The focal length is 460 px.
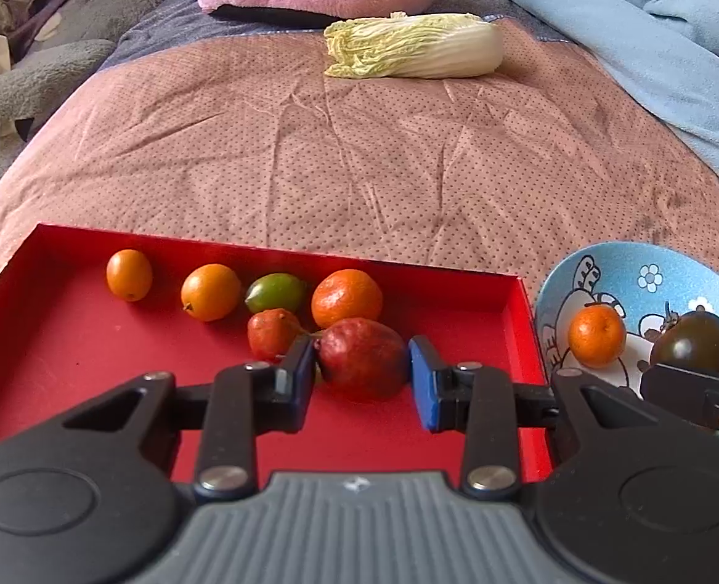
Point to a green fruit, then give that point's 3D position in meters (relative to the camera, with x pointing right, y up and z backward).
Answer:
(275, 292), at (-0.048, -0.001, -0.258)

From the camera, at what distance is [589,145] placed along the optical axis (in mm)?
412

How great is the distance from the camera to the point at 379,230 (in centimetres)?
33.5

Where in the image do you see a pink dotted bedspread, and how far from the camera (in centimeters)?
(353, 152), 38.7 centimeters

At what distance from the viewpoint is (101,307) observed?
26.4 centimetres

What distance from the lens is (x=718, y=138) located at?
368 mm

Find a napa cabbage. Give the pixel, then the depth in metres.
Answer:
(413,44), 0.451 metres

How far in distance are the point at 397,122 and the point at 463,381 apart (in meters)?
0.366

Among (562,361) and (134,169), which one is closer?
(562,361)

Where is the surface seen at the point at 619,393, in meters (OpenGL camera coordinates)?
(0.055, -0.023, -0.086)

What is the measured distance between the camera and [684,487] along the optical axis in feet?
0.165

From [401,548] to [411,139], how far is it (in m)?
0.399

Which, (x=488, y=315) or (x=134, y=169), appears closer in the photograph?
(x=488, y=315)

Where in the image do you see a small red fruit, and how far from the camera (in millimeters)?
(272,334), 236 millimeters

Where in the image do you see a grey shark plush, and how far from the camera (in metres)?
[13, 102], 0.603 metres

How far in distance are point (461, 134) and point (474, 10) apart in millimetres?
446

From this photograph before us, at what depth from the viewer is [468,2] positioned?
2.305 feet

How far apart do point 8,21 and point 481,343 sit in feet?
5.269

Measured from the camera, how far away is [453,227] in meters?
0.339

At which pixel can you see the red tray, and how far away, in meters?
[42, 336], 0.241 meters

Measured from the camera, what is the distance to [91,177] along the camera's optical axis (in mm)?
346

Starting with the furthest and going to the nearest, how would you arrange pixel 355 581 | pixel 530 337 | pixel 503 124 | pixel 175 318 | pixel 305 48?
pixel 305 48 → pixel 503 124 → pixel 175 318 → pixel 530 337 → pixel 355 581

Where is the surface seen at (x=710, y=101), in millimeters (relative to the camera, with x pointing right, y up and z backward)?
(419, 209, -388)
